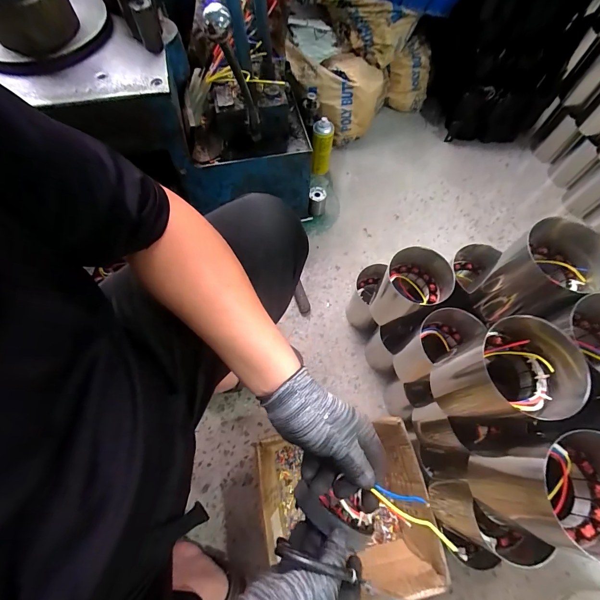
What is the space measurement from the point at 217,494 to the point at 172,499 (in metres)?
0.372

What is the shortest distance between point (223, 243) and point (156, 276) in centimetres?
8.1

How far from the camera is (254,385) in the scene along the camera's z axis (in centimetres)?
35.4

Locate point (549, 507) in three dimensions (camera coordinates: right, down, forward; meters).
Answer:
(0.277, 0.231, 0.370)

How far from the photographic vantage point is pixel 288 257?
49.0 cm

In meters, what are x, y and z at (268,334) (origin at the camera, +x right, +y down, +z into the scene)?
(-0.034, 0.037, 0.350)

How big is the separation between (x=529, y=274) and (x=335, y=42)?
96.0cm

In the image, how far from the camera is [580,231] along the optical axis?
1.602 feet

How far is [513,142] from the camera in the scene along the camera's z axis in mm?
1160

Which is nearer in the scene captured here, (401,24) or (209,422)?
(209,422)

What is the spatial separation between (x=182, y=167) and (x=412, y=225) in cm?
66.3

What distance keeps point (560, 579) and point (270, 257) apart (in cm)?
88.3

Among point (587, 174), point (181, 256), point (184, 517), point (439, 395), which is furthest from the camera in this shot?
point (587, 174)

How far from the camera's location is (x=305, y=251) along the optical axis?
0.482m

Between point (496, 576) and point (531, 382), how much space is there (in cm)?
53.5

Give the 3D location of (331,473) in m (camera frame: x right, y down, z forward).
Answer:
(0.034, 0.187, 0.359)

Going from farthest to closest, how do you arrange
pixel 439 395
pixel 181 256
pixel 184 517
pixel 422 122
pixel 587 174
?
pixel 422 122 → pixel 587 174 → pixel 439 395 → pixel 184 517 → pixel 181 256

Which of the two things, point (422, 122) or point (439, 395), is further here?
point (422, 122)

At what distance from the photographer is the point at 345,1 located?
0.917 meters

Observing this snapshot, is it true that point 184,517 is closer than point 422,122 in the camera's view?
Yes

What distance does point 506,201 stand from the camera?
42.90 inches

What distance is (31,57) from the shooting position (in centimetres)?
60.0

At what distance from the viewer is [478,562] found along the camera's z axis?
584 mm
